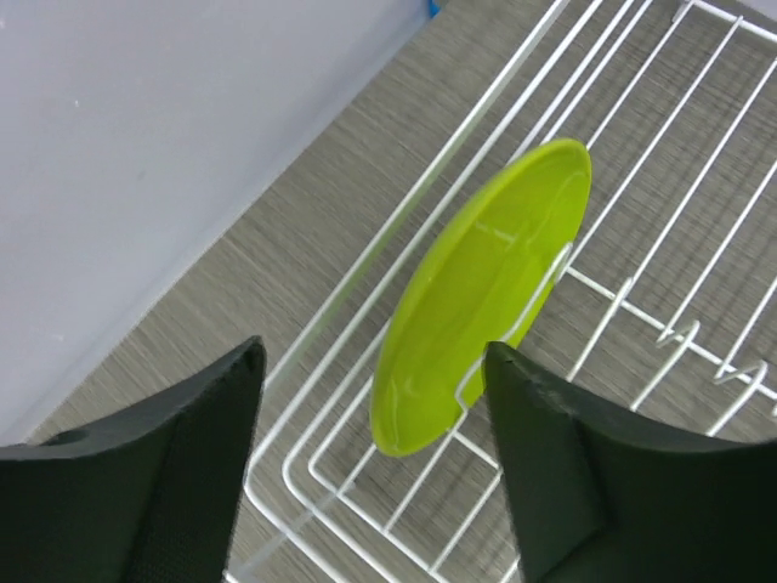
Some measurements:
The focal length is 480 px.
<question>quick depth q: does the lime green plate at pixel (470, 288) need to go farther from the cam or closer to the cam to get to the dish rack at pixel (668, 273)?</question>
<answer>farther</answer>
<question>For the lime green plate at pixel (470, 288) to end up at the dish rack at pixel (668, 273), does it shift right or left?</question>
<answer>right</answer>
